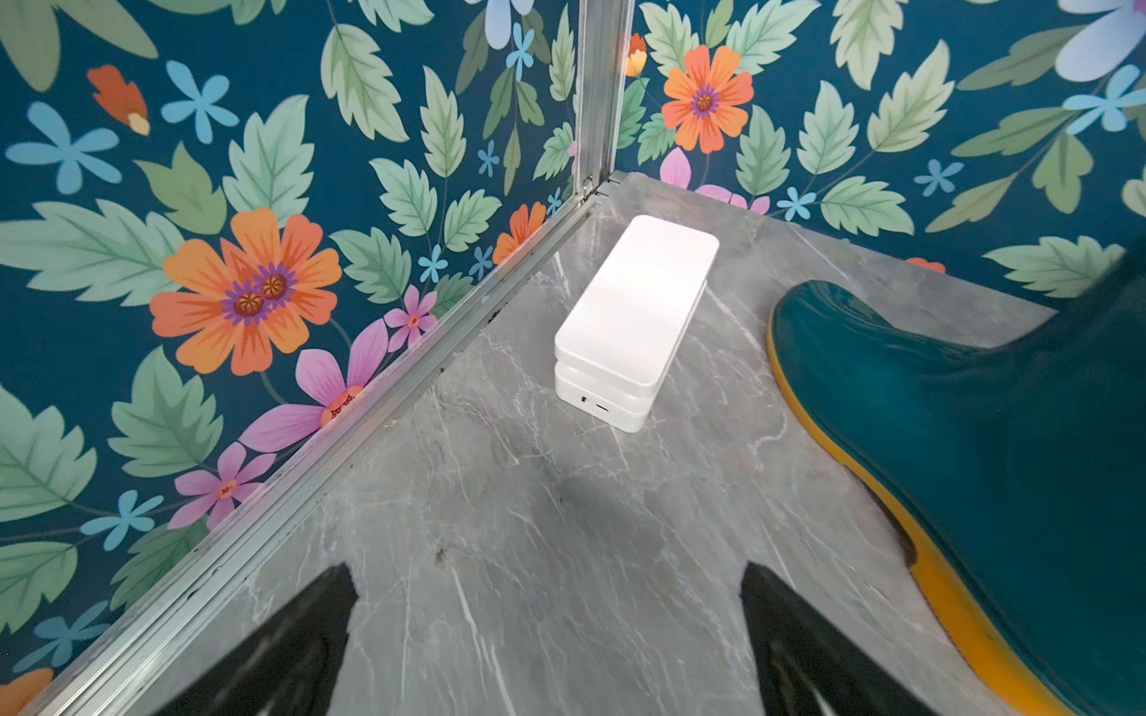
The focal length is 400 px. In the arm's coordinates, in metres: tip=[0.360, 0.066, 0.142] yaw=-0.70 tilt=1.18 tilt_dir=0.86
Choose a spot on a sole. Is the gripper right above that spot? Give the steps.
Sole: at (997, 664)
Going straight down, the gripper lands at: (549, 658)
Gap right in the image ~ 0.201 m
Gap up in the image ~ -0.004 m
Image right, in the arm's axes = (cos(yaw), sin(yaw)) = (cos(-0.70), sin(-0.70)) = (0.765, -0.644)
Image up, in the arm's axes = (-sin(yaw), cos(yaw)) = (0.644, 0.765)
Move = gap right * image right + gap up * image up = 0.201 * (0.765, -0.644) + (-0.004) * (0.644, 0.765) = (0.151, -0.133) m
Goal = tip + move = (0.360, 0.066) + (0.151, -0.133) = (0.511, -0.067) m
Length of the move = sqrt(0.151**2 + (-0.133)**2) = 0.201 m
Lined up (within 0.02 m)? 0.201 >= 0.02, so no
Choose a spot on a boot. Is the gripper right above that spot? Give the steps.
Boot: at (992, 443)
Going straight down, the gripper lands at: (549, 658)
Gap right in the image ~ 0.197 m
Gap up in the image ~ 0.065 m
Image right, in the arm's axes = (cos(yaw), sin(yaw)) = (cos(-0.70), sin(-0.70)) = (0.765, -0.644)
Image up, in the arm's axes = (-sin(yaw), cos(yaw)) = (0.644, 0.765)
Move = gap right * image right + gap up * image up = 0.197 * (0.765, -0.644) + 0.065 * (0.644, 0.765) = (0.193, -0.077) m
Goal = tip + move = (0.360, 0.066) + (0.193, -0.077) = (0.553, -0.011) m
Length of the move = sqrt(0.193**2 + (-0.077)**2) = 0.208 m
Lined up (within 0.02 m)? 0.208 >= 0.02, so no
